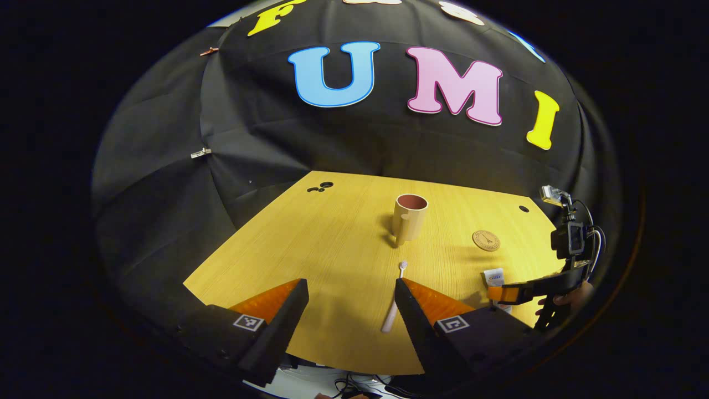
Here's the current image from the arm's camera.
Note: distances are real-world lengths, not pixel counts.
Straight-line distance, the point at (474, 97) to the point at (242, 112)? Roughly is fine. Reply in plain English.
Going straight from the point at (474, 97) to the point at (242, 112) covers 91 cm.
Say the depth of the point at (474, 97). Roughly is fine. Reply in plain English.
The camera sees the point at (474, 97) at a depth of 38 cm.
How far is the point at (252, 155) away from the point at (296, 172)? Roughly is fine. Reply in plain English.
distance from the point at (252, 155) to the point at (296, 172) is roughly 22 cm
